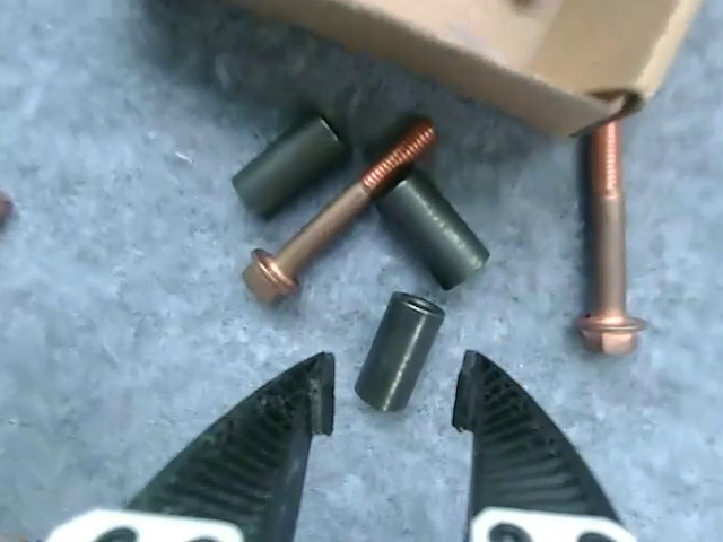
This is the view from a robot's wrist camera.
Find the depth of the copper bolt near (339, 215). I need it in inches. Approximately 6.2 inches.
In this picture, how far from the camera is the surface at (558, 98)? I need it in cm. It's roughly 11.3 centimetres from the lens.
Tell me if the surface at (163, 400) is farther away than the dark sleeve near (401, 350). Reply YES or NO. YES.
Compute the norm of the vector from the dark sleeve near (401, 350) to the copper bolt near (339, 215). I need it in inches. 1.8 inches
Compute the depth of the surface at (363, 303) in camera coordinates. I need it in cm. Approximately 16.9 centimetres.
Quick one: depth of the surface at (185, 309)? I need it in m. Its depth is about 0.176 metres.
